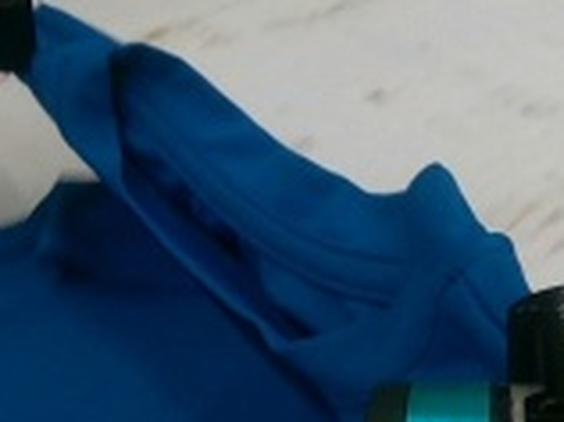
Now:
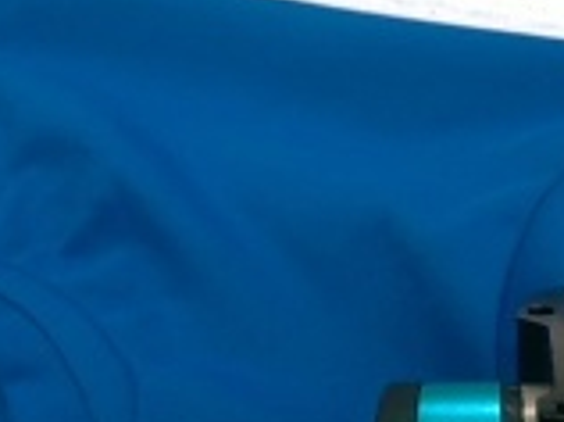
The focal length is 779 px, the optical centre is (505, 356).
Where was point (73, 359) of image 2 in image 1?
hidden
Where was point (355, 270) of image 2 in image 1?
out of view
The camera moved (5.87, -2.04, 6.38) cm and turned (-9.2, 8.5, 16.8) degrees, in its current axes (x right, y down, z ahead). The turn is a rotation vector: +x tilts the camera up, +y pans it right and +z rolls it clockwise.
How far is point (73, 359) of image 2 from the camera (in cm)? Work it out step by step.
In image 1: hidden, so can't triangulate
Depth by eye ~ 14.5 cm
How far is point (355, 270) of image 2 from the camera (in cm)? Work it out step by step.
In image 1: out of view, so can't triangulate
Depth by eye ~ 15.4 cm
